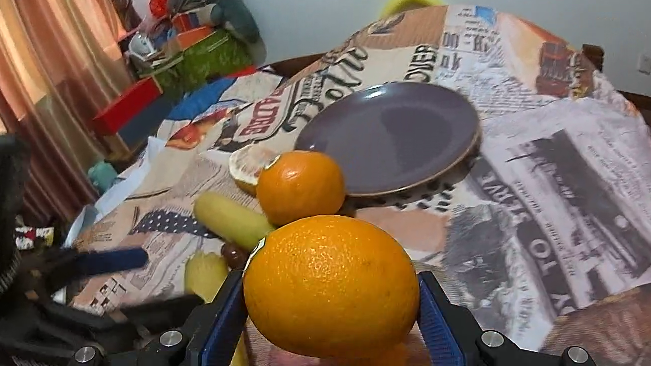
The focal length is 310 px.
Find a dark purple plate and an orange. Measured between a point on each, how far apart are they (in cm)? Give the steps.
Dark purple plate: pixel (392, 136), depth ≈ 32.0 cm
Orange: pixel (302, 184), depth ≈ 21.1 cm
Gap across the image ≈ 10.2 cm
Depth gap = 32.0 − 21.1 = 10.9 cm
Straight-line distance = √(gap across the image² + depth gap²) = √(10.2² + 10.9²) = 14.9 cm
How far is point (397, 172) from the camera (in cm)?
27.1
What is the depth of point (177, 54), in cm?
136.4
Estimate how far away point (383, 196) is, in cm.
26.1
